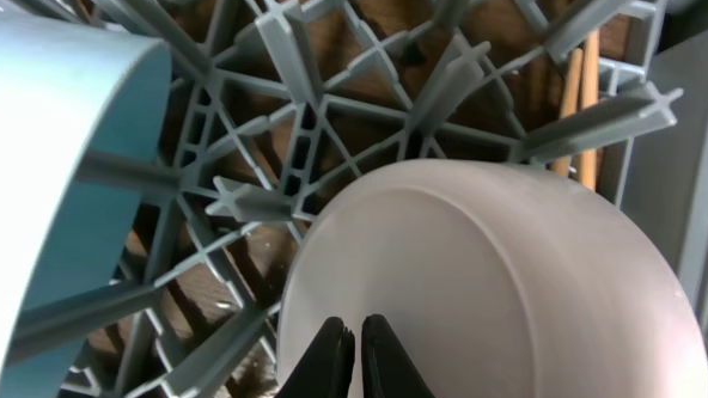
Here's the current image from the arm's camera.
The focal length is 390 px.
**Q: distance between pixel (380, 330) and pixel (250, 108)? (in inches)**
5.4 in

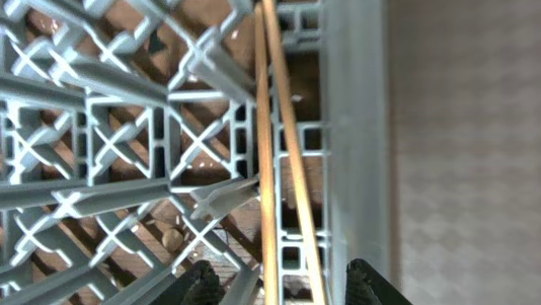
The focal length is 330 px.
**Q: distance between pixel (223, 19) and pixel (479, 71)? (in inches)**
5.9 in

